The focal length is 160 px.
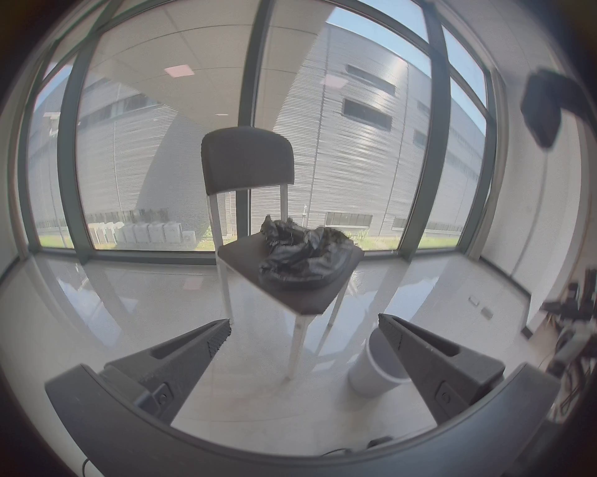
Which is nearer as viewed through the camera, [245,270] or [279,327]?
[245,270]

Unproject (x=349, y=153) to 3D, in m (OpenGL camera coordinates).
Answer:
(0.338, 0.568, -0.985)

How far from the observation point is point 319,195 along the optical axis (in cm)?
106.7

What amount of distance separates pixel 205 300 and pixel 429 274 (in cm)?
176.2

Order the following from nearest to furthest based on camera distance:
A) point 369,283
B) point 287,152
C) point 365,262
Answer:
point 287,152
point 369,283
point 365,262

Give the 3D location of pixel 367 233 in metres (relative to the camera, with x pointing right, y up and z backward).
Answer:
(0.573, 0.040, -1.296)

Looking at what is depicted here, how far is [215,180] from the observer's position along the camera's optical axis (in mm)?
397

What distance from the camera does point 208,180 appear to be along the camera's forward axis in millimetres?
390

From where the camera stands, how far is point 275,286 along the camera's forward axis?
0.343 metres

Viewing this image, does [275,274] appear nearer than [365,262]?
Yes

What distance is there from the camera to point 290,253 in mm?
386

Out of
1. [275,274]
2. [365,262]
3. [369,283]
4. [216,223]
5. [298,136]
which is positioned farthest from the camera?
[365,262]

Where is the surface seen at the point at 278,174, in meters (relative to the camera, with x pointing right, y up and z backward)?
(-0.077, 0.240, -0.584)

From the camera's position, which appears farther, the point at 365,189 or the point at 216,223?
the point at 365,189

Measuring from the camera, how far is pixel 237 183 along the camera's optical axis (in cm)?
45.5

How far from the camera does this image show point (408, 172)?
1.144 meters

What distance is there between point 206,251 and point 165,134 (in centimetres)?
78.0

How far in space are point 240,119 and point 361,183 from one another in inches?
34.81

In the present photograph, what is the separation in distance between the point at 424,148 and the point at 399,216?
663 millimetres

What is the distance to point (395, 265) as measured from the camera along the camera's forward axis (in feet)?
4.263

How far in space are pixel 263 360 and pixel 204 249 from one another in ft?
2.647

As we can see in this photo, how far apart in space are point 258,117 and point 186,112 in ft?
1.336

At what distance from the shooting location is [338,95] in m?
0.788
